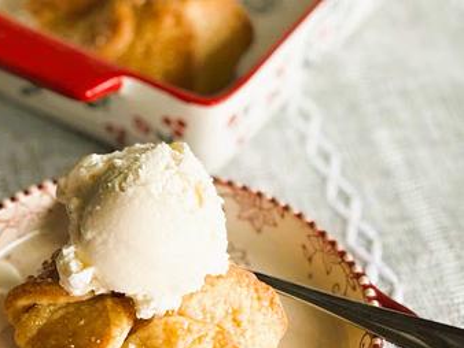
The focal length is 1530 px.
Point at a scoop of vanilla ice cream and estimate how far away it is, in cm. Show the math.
Pixel: (142, 226)
Endpoints: (69, 229), (224, 222)
Apparent size = √((224 − 69)² + (229 − 222)²) = 155 px
Actual size ≈ 5.3 cm
Distance from the camera = focal length × actual size / apparent size = 1530 × 5.3 / 155 = 52.3 cm
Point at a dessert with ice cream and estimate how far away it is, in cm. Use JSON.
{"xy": [146, 296], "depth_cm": 52.5}
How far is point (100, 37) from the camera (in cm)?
69.1
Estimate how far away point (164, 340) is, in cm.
52.2
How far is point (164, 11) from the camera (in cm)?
68.6
